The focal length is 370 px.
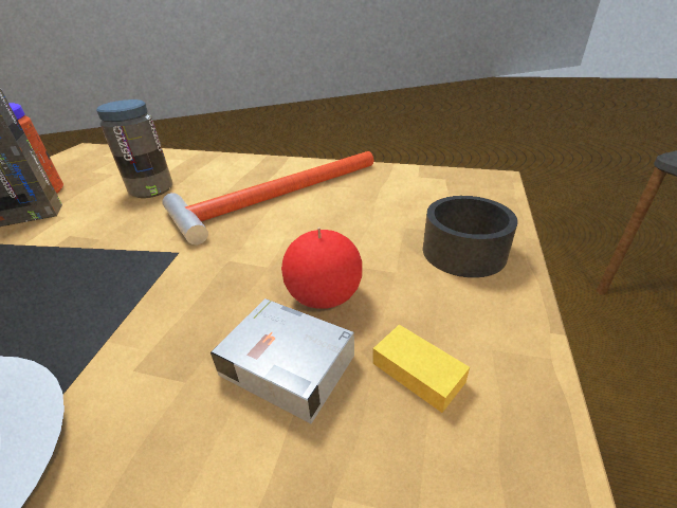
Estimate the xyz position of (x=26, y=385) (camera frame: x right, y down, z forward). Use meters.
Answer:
(-0.236, 0.100, 0.282)

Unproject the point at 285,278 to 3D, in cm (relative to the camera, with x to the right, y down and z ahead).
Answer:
(-4.8, 2.2, 33.2)

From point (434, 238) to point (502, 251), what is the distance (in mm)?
68

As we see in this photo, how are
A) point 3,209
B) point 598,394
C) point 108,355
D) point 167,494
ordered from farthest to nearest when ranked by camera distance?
point 598,394
point 3,209
point 108,355
point 167,494

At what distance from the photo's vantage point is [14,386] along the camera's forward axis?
28.3 centimetres

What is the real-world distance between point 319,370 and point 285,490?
74mm

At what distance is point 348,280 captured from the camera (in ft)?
1.06

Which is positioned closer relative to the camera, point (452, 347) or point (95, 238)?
point (452, 347)

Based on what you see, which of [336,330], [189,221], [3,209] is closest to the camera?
[336,330]

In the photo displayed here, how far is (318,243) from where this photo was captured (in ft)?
1.06

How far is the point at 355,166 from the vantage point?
60.1 cm

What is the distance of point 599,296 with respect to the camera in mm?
1208

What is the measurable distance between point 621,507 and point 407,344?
0.79 meters

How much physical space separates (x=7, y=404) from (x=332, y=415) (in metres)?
0.24

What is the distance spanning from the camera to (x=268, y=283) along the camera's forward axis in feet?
1.28

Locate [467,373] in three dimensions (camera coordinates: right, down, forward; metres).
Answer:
(0.095, 0.088, 0.273)

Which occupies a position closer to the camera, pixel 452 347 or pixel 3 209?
pixel 452 347

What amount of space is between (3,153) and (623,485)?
1208mm

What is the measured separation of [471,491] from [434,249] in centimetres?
22.6

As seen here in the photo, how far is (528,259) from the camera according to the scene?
0.41 m

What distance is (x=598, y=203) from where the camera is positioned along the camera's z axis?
66.95 inches

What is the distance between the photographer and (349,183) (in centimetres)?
58.0
